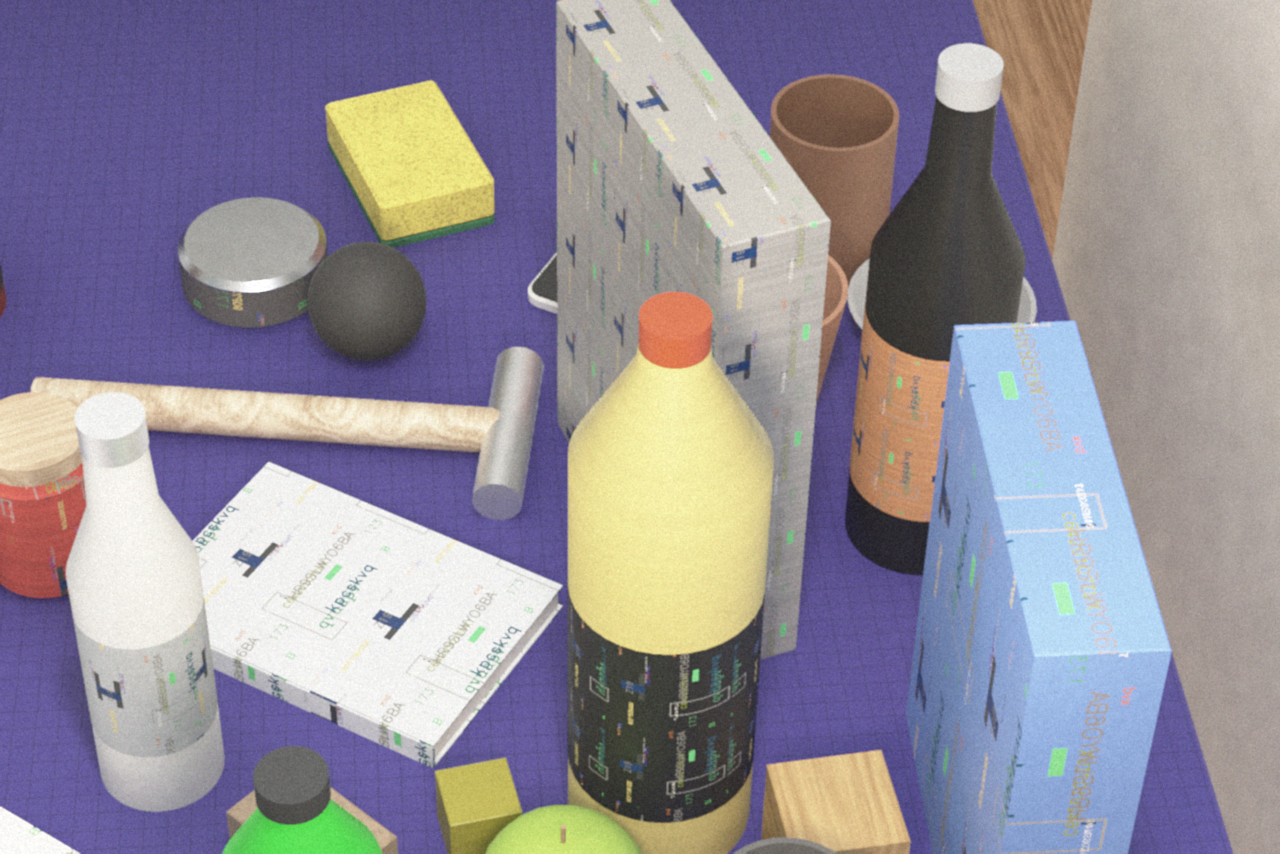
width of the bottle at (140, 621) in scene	0.06 meters.
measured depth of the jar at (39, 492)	1.39 meters.
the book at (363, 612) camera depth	1.42 meters.
